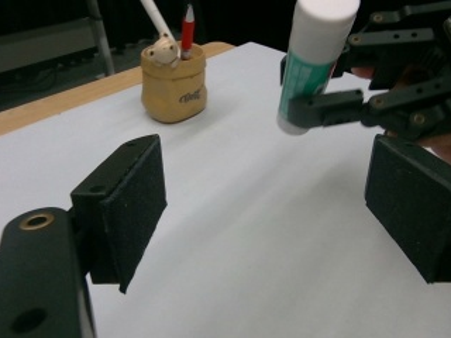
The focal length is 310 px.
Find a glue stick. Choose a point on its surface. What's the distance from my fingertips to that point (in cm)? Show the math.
Where the fingertips would meet: at (272, 174), depth ≈ 11.2 cm
Glue stick: at (323, 17), depth ≈ 13.1 cm
Ahead = object depth − fingertip depth = 13.1 − 11.2 = 1.9 cm
Right of the fingertips ≈ 2.4 cm
Down from the fingertips ≈ -6.7 cm
Distance = √(ahead² + right² + down²) = √(1.9² + 2.4² + (-6.7)²) = 7.4 cm
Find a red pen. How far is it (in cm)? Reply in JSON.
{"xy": [188, 20], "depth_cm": 30.3}
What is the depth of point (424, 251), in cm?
8.2
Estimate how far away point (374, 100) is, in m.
0.16
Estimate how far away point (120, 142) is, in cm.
35.3
